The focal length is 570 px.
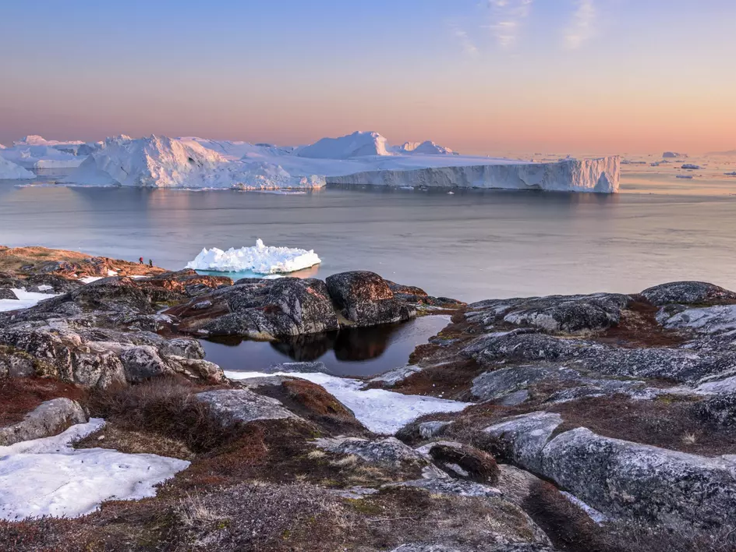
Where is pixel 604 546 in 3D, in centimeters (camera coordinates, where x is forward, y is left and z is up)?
(1077, -437, -502)

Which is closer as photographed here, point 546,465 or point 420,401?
point 546,465

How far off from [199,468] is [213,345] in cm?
2969

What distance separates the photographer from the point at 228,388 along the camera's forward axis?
20.6m

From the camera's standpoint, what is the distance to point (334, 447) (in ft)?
48.3

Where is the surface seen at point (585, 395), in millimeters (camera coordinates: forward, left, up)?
(21732, -8094, -4481)

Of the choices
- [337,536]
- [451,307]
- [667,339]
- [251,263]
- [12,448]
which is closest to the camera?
[337,536]

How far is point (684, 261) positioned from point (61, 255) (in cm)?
8369

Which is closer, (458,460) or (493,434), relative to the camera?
(458,460)

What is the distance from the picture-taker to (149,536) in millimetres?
8757

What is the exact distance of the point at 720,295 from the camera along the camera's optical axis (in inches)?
1606

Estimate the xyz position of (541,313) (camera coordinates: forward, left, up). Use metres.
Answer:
(41.50, -12.39, -2.66)

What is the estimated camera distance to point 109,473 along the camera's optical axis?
39.6 ft

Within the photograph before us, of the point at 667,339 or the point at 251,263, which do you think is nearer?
the point at 667,339

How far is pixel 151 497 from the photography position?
11223 millimetres

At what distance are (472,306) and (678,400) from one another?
115 feet

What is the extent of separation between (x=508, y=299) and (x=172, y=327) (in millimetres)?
29609

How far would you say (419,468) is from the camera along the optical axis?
1335cm

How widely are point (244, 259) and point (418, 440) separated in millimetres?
60519

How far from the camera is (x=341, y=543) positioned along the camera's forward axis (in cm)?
878

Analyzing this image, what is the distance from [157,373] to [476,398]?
48.1 ft

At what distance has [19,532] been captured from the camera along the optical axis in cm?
815

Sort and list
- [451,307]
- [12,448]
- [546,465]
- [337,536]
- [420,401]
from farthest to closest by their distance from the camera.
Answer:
[451,307], [420,401], [546,465], [12,448], [337,536]
